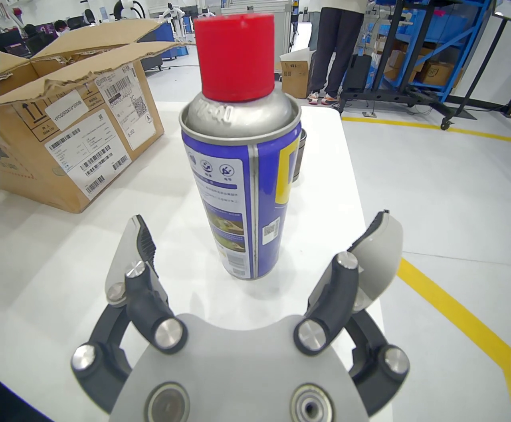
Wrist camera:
How wide do my fingers need to spread to hold the spray can at column 242, row 128?
A. 3 centimeters
B. 13 centimeters
C. 6 centimeters
D. 28 centimeters
-> C
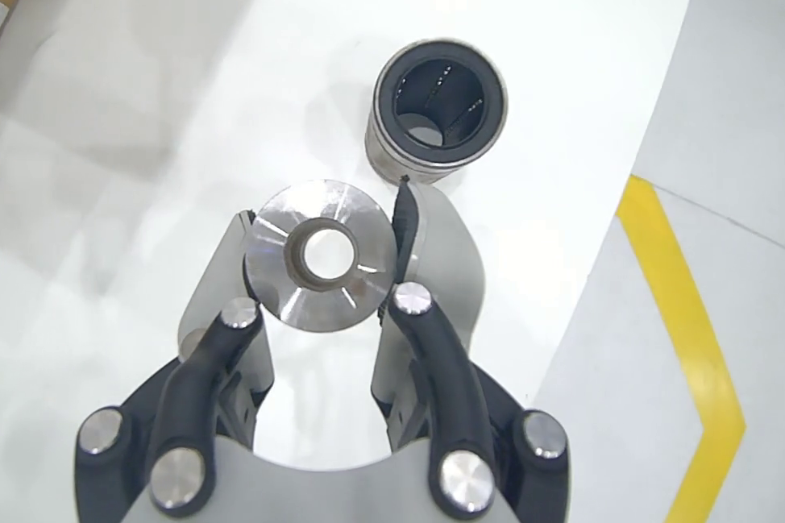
How wide do my fingers need to spread to hold the silver roll at column 314, row 301?
A. 9 centimeters
B. 4 centimeters
C. 6 centimeters
-> B
